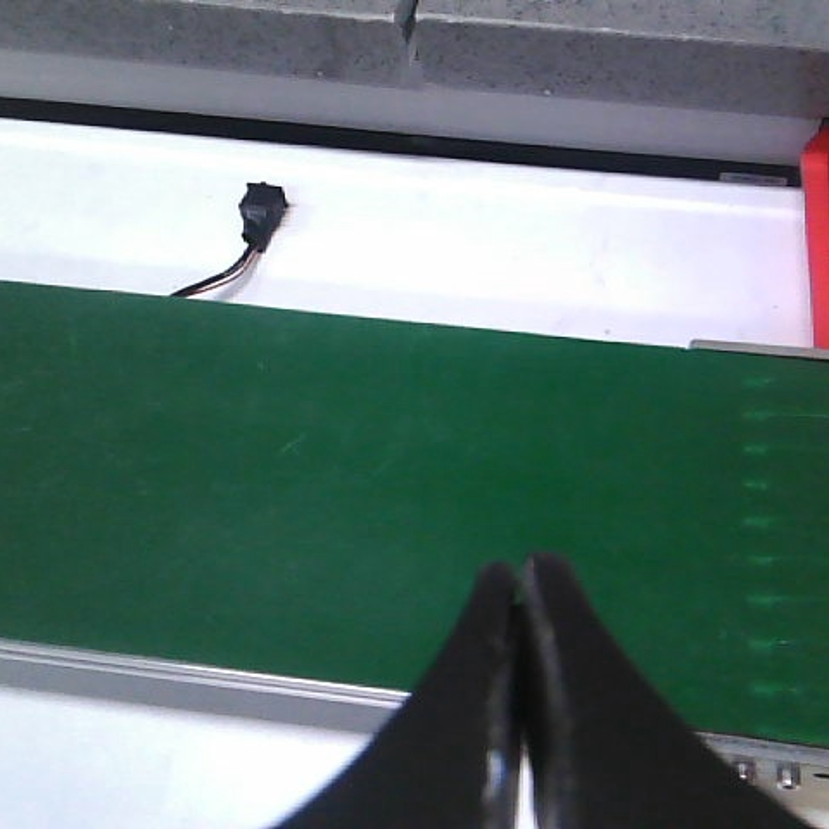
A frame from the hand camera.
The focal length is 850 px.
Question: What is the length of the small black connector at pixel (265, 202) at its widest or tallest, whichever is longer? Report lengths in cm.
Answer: Around 3.6 cm

